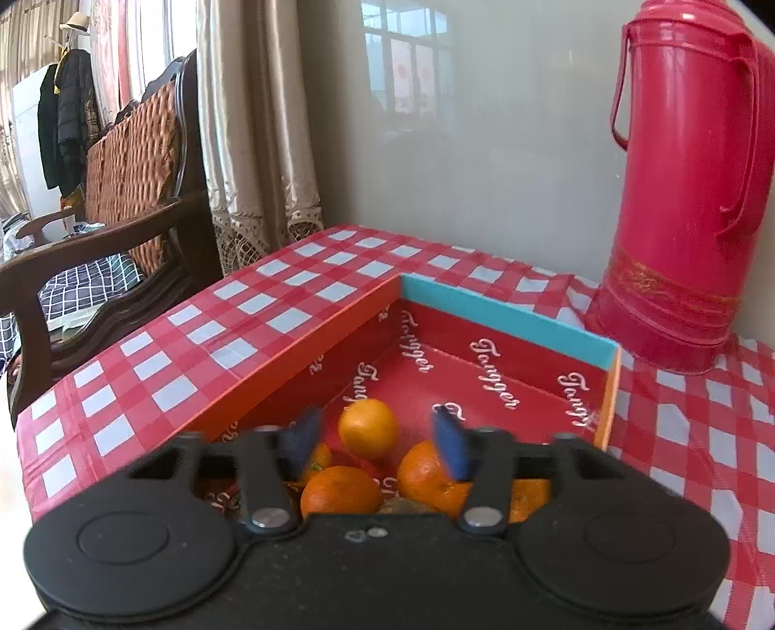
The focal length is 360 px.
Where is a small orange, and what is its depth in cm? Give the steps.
Pixel: (367, 423)
Opposite edges: (356, 401), (380, 458)
Apparent size = √((380 - 356)² + (458 - 401)²) = 62 px
True size ≈ 3.5 cm
Distance from the camera = focal length · true size / apparent size = 360 · 3.5 / 62 = 20.3 cm
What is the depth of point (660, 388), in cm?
22.2
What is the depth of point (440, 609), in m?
0.04
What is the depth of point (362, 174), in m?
0.54
